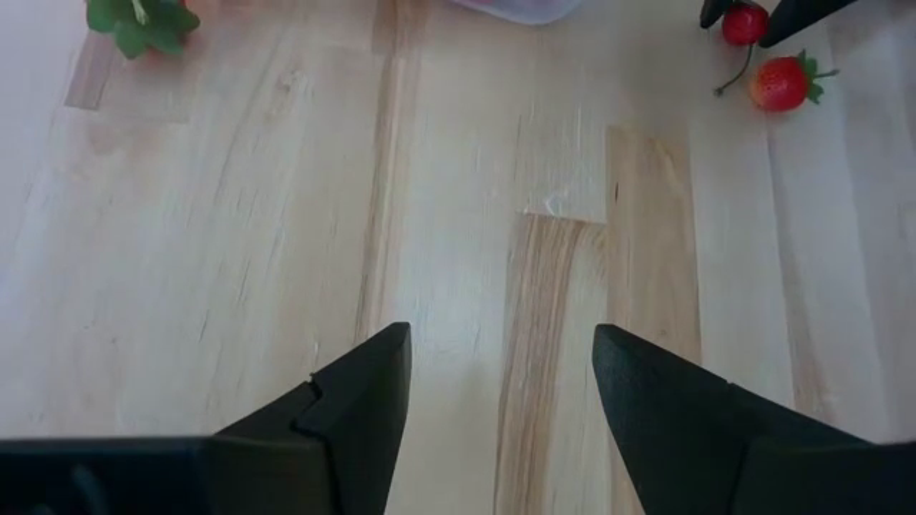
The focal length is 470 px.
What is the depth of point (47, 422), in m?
0.149
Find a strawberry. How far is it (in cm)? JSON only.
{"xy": [783, 85], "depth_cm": 22.4}
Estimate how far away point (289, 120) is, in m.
0.188
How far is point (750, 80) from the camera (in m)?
0.236
